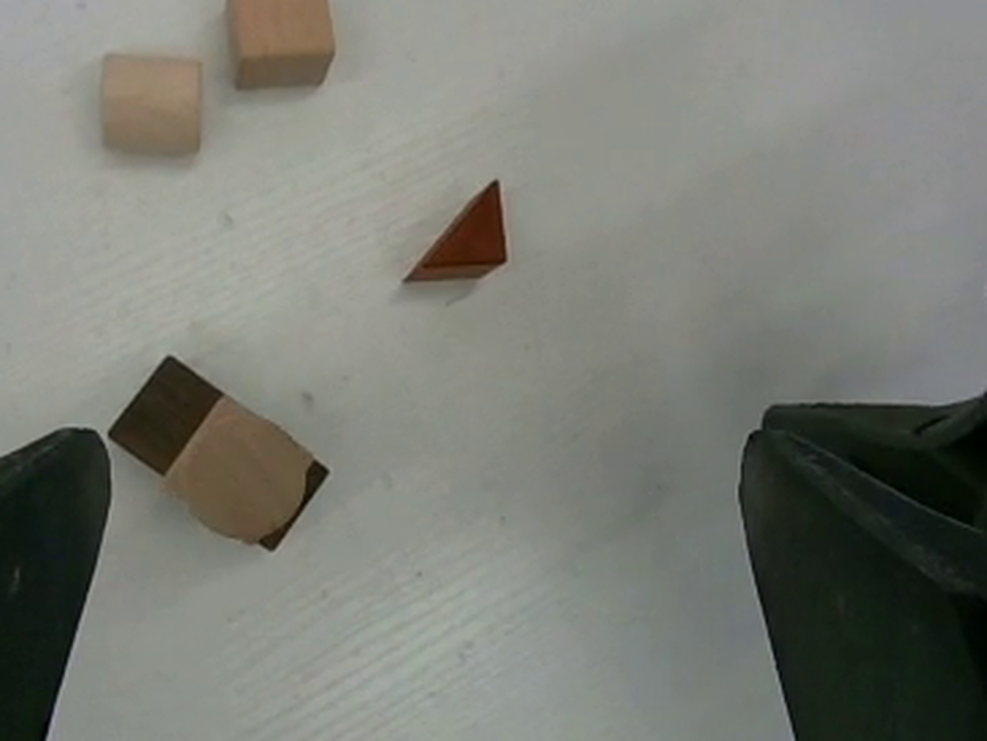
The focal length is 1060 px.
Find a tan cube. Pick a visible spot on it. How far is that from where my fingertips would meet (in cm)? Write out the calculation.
Where the fingertips would meet: pixel (413, 505), depth ≈ 14.8 cm
Tan cube: pixel (277, 9), depth ≈ 33.3 cm
Forward = object depth - fingertip depth = 33.3 - 14.8 = 18.5 cm
Right of the fingertips ≈ -5.3 cm
Down from the fingertips ≈ -12.6 cm
Distance = sqrt(forward^2 + right^2 + down^2) = sqrt(18.5^2 + (-5.3)^2 + (-12.6)^2) = 23.0 cm
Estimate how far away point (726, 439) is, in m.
0.402
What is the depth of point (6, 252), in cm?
32.8
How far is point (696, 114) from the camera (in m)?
0.413
